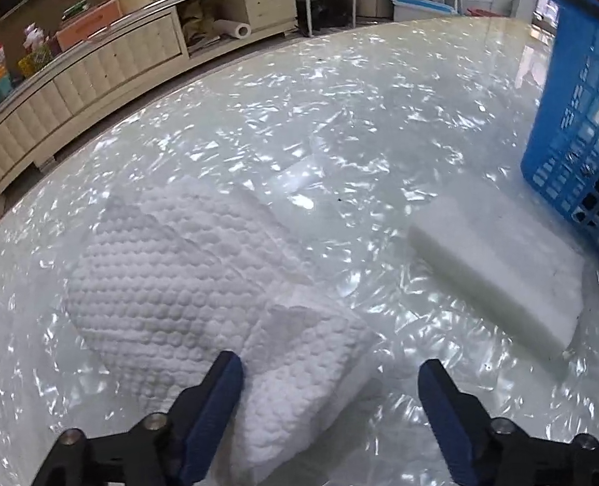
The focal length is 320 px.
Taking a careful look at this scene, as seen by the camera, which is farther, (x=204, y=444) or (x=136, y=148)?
(x=136, y=148)

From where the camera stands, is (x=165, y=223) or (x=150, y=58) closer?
(x=165, y=223)

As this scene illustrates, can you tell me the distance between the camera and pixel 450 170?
17.8 cm

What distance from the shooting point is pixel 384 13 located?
1.44 meters

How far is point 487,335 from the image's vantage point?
120 mm

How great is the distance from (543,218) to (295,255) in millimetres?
155

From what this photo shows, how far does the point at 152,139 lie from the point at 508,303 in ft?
0.87

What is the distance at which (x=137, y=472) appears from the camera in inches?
1.94

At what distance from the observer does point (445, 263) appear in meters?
0.13

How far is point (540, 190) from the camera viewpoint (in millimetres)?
156

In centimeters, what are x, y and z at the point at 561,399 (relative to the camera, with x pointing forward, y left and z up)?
(9.6, -12.1, -7.0)

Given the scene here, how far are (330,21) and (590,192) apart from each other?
174.6cm

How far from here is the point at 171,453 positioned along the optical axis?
0.195ft

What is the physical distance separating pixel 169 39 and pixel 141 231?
4.536 ft

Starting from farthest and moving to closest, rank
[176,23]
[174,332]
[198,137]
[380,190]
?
[176,23]
[198,137]
[380,190]
[174,332]

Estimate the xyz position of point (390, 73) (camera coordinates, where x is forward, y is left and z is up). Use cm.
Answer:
(25.4, -7.8, 15.7)

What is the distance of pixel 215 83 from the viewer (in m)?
0.27

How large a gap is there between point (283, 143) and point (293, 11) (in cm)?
156.3

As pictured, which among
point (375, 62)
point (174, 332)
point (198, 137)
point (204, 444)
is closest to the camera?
point (204, 444)

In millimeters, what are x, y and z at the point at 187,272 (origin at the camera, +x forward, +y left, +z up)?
(109, 40, -10)

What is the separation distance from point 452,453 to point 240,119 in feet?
0.79

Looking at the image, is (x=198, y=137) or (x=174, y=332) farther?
(x=198, y=137)

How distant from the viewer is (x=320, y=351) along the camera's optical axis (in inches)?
3.45
